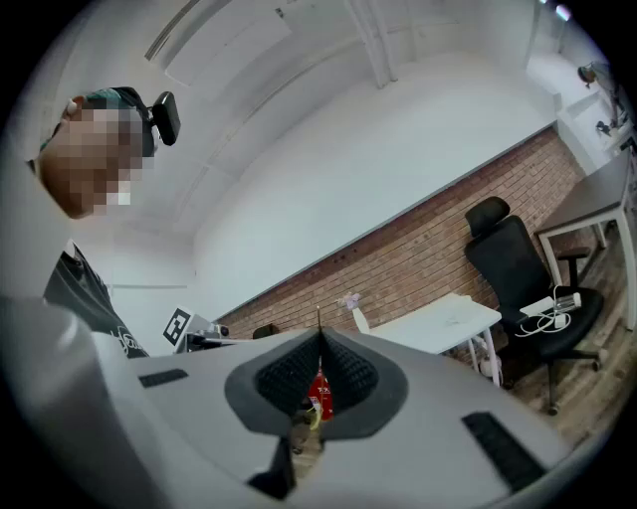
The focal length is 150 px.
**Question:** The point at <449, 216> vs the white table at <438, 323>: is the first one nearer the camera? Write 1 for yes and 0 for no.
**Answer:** 0

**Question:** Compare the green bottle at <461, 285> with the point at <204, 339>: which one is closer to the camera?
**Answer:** Not in this picture

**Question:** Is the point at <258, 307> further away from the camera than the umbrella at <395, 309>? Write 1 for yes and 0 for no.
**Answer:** Not in the image

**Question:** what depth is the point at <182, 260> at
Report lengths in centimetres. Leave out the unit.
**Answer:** 225.6

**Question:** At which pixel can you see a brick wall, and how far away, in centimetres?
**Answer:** <438, 250>, 95.6 cm

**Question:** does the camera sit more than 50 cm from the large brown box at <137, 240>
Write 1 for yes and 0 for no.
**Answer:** Not in view

